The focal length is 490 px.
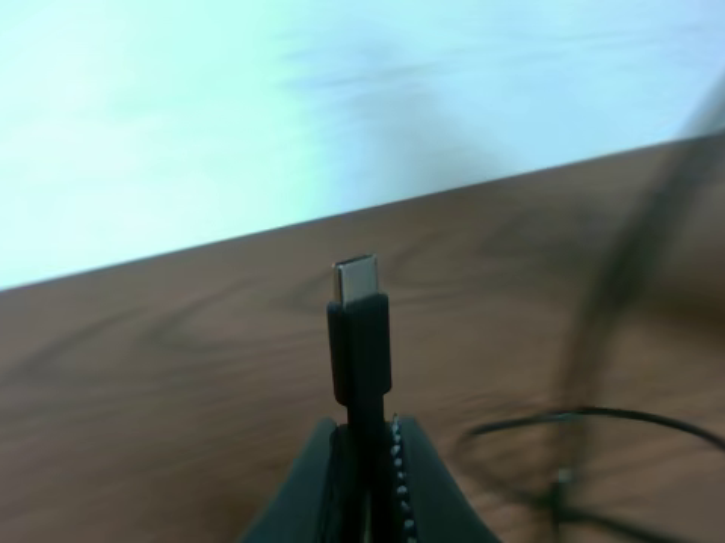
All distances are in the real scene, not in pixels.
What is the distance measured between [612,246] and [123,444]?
18.46 inches

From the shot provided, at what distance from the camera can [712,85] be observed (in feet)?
2.067

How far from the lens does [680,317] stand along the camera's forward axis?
1.400 feet

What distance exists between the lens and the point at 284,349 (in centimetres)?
38.4

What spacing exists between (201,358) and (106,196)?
158 millimetres

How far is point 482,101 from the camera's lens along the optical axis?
1.632 ft

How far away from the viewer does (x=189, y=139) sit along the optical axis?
0.402m

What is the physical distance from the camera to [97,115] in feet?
1.191

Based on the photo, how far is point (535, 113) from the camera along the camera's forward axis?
0.536 m

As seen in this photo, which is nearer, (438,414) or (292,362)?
(438,414)

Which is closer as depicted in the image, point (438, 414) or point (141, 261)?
point (438, 414)

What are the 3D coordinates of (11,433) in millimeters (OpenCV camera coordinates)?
(-231, 107, 323)

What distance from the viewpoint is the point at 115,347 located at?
378mm

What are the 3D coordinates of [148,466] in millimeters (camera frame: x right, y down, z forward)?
(-135, 124, 311)

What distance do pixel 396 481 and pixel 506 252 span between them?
43.6 cm

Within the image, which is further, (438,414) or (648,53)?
(648,53)

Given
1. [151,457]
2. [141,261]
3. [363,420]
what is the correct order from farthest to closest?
[141,261] > [151,457] > [363,420]

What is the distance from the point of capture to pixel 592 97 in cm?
55.6

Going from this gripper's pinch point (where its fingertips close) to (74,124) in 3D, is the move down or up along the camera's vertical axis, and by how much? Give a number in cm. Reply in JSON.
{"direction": "up", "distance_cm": 14.2}

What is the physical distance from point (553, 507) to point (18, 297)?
44.0 centimetres

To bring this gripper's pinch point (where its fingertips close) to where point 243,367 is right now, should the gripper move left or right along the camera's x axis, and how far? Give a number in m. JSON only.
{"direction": "left", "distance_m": 0.089}

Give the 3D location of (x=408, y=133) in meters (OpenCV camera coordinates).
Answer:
(0.046, -0.137, 0.486)

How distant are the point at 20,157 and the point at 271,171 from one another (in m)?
0.191

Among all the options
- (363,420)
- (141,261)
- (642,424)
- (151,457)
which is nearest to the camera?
(363,420)

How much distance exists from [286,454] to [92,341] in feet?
0.602

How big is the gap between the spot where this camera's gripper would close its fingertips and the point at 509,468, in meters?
0.261

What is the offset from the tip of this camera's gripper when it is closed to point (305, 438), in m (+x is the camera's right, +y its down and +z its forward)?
(-0.038, 0.078, 0.234)
